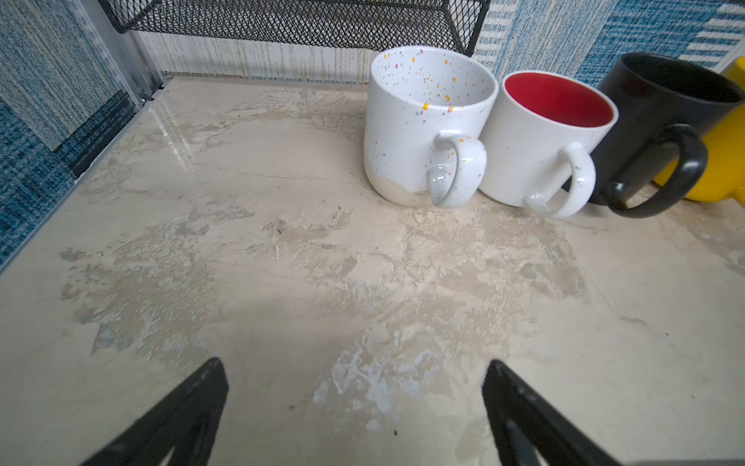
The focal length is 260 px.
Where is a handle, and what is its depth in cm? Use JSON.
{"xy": [572, 154], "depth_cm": 18.0}
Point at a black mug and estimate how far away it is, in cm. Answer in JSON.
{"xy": [663, 120], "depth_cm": 19.0}
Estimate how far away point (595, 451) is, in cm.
5.7
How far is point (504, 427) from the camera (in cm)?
8.3
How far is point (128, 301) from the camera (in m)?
0.173
